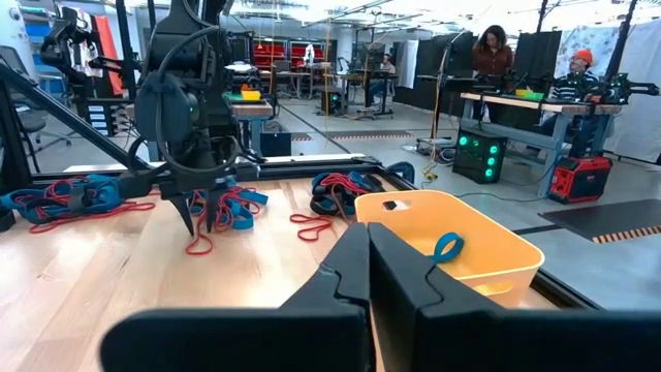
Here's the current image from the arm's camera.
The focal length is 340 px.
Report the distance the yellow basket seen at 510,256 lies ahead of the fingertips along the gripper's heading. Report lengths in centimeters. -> 22.0 cm
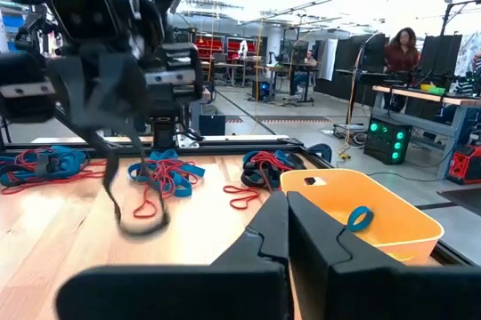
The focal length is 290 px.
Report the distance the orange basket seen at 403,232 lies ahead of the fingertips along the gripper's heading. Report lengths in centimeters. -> 22.7 cm
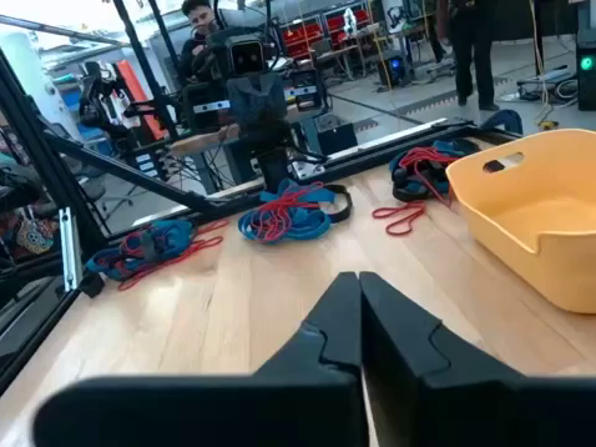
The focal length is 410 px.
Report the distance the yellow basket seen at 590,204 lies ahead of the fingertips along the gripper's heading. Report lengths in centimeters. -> 29.5 cm
